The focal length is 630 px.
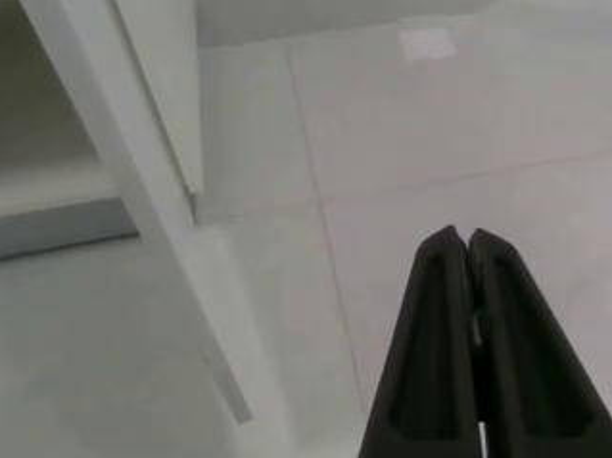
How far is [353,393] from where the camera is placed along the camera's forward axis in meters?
0.770

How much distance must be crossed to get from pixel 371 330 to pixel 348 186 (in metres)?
0.270

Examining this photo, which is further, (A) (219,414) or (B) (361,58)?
(B) (361,58)

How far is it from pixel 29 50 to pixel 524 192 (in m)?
0.833

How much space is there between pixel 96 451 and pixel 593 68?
101.8 cm

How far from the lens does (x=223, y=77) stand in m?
1.242

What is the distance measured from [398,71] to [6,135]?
64.4 centimetres

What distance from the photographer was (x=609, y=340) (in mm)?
754

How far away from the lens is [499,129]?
3.405ft

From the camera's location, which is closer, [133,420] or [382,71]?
[133,420]

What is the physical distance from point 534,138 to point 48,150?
28.90 inches

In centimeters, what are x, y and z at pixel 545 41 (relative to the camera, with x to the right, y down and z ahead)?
(46.7, -37.1, 118.1)

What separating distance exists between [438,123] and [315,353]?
0.477m

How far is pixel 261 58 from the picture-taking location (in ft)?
4.163

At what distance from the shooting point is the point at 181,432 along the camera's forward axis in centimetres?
78.0

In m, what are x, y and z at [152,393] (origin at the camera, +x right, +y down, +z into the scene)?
(-0.189, 0.208, 0.823)

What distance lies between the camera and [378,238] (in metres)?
0.923

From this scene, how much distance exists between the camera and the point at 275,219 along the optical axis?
98.1 cm

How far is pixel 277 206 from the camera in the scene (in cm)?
99.9

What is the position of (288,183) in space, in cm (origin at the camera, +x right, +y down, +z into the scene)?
(-2.4, -7.3, 102.7)
